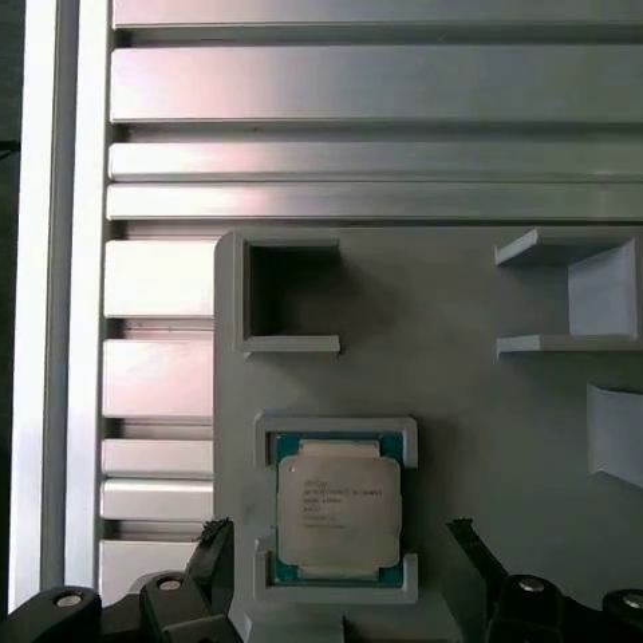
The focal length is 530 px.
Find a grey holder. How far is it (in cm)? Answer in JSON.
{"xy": [604, 268], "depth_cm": 17.5}
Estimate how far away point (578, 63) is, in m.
0.210
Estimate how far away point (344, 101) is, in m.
0.213
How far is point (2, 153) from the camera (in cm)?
99.3
